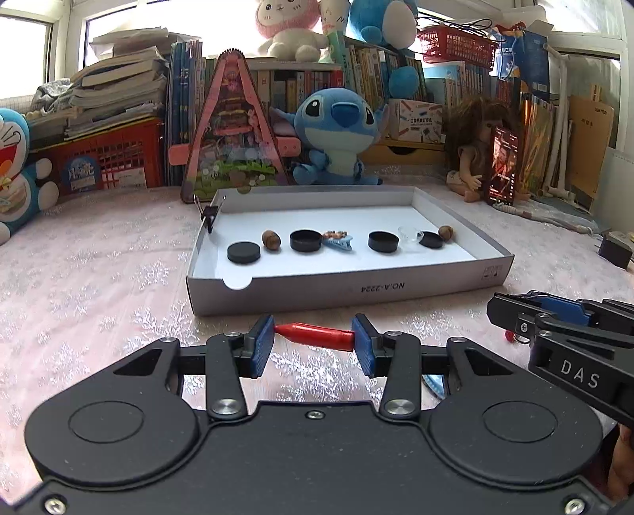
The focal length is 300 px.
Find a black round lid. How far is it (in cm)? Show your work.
Location: (243, 252)
Endpoints: (227, 252), (260, 252)
Apparent size = 260 − 227 = 33 px
Real size ≈ 3.2 cm
Depth = focal length × real size ÷ apparent size = 300 × 3.2 ÷ 33 = 29.1 cm
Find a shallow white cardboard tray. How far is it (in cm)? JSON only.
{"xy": [287, 279], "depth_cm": 20.5}
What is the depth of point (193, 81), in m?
0.45
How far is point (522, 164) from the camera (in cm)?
64.5
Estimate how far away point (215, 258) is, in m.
0.28
